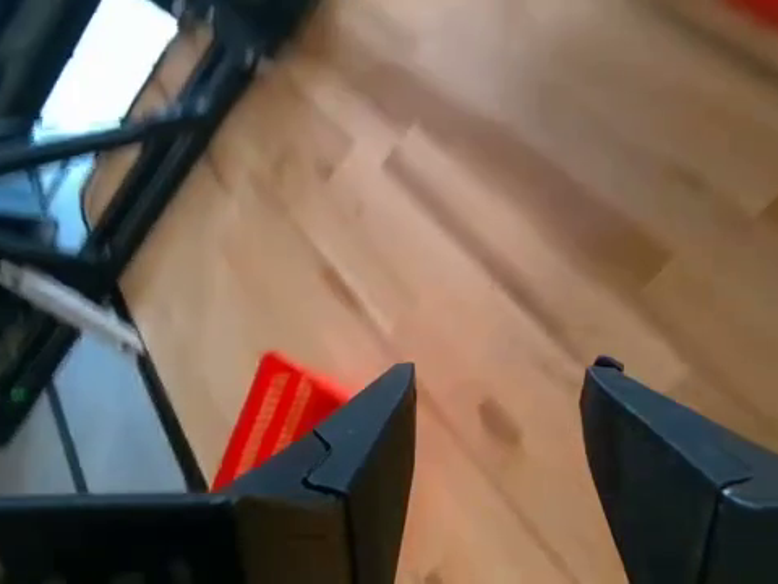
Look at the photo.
How far forward must the end effector still travel before its fingertips come level with the red basket seen at column 292, row 398? Reply in plain English.
9.1 inches from the fingertips.
Right or left: which way to slide the gripper toward the red basket seen at column 292, row 398? Reply in plain English.
From what I can see, left.
wrist view, fingers at the red basket seen at column 292, row 398, up or down? Reply in plain English.
Down, in its own frame.
